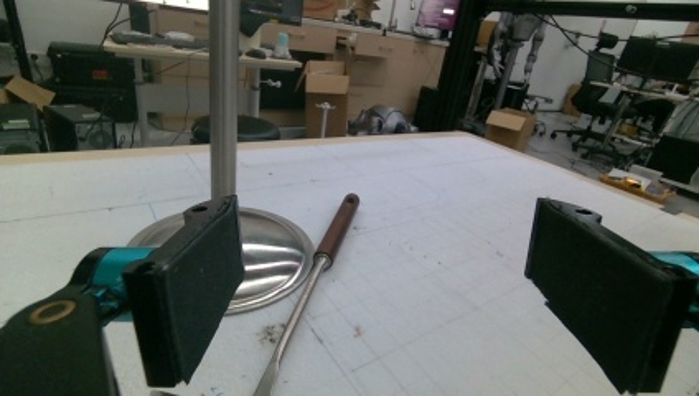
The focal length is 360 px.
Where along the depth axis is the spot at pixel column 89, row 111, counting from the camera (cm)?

154.8cm from the camera.

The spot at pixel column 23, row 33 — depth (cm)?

That's 235.1cm.

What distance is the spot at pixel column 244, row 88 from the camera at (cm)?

Roughly 205.2cm from the viewpoint.

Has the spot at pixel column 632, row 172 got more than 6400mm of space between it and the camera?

No.

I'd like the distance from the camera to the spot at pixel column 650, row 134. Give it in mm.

Approximately 3697mm.

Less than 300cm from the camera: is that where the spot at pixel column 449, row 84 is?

Yes.

